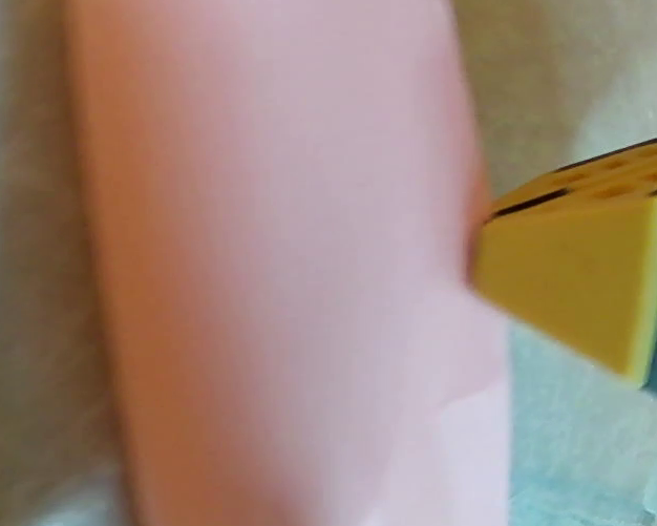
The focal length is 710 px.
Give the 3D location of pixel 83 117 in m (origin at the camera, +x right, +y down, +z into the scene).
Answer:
(-0.037, -0.022, 0.101)

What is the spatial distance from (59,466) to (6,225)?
0.124 ft

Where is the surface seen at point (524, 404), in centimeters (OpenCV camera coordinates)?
(6.3, 4.4, 21.3)

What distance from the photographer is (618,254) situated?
118 millimetres

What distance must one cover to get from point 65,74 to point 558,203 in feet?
0.30

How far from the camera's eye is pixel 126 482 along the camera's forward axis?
109 mm

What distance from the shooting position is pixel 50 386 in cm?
9.9

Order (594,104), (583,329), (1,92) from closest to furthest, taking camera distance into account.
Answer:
1. (1,92)
2. (583,329)
3. (594,104)

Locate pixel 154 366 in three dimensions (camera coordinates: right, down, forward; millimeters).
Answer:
(-28, 17, 110)

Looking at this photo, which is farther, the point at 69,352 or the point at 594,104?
the point at 594,104

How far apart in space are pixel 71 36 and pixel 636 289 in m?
0.10

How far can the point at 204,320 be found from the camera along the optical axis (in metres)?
0.11

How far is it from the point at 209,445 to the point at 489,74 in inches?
5.09

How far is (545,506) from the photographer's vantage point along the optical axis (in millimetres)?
235

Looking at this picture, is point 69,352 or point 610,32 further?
point 610,32

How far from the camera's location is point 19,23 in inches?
3.62

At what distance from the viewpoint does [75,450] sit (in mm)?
102

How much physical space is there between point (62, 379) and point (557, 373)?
0.583 feet

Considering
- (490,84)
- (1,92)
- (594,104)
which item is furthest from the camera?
(594,104)

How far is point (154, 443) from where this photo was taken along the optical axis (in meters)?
0.11

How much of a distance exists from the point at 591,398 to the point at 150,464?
0.20 meters

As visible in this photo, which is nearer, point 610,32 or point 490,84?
point 490,84

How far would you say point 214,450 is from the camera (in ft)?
0.38
